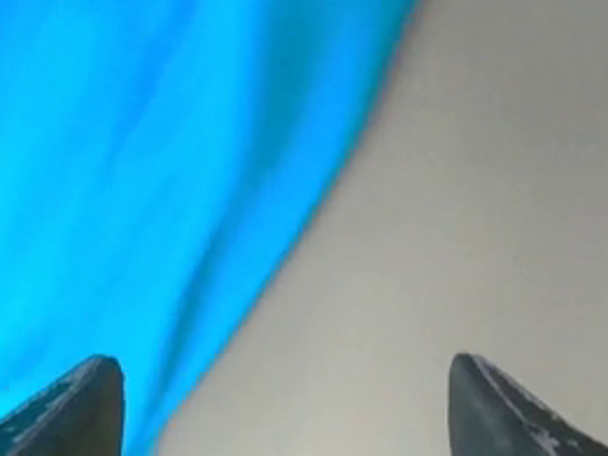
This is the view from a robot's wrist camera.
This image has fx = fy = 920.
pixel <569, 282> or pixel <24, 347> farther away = pixel <24, 347>
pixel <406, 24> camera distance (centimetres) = 20.1
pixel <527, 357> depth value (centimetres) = 21.0
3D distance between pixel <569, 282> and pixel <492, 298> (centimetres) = 1.9
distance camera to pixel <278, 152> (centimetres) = 22.3
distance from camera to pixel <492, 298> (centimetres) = 21.0
